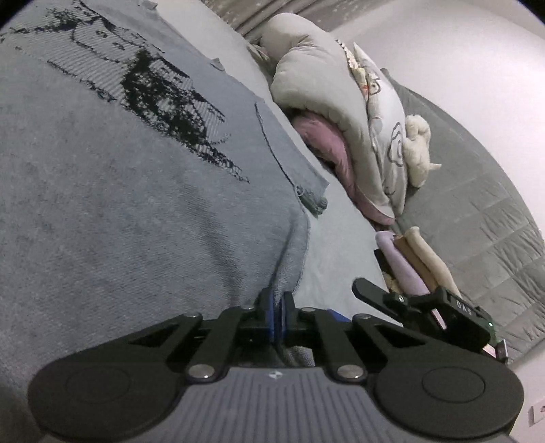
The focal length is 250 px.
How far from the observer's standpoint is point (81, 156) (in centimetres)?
8.5

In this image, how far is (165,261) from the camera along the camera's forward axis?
4.10 inches

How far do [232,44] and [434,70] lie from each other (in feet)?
4.712

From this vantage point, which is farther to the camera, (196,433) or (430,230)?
(430,230)

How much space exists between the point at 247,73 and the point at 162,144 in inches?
20.81

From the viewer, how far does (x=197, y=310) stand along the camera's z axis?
4.23 inches

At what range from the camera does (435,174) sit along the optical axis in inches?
35.18

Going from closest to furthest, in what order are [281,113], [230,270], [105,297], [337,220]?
[105,297]
[230,270]
[337,220]
[281,113]

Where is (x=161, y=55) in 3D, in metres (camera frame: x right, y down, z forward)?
(-0.119, -0.190, 0.196)

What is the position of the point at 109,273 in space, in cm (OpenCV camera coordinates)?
(-6.1, 1.3, 7.8)

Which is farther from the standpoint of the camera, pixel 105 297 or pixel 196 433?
pixel 105 297

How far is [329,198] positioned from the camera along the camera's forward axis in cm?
46.6

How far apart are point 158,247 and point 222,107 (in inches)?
8.23

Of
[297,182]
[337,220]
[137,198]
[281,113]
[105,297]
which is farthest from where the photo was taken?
[281,113]

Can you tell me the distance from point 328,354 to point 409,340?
33mm

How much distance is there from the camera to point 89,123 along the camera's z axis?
0.093 m

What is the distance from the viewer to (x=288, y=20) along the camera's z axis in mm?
761

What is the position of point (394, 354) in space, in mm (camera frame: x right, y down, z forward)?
(36, 35, 64)

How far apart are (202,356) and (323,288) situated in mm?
185

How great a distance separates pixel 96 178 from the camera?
89mm

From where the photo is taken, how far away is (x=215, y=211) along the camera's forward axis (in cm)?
15.3

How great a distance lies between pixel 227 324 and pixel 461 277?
0.880 m

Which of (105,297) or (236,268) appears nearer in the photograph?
(105,297)
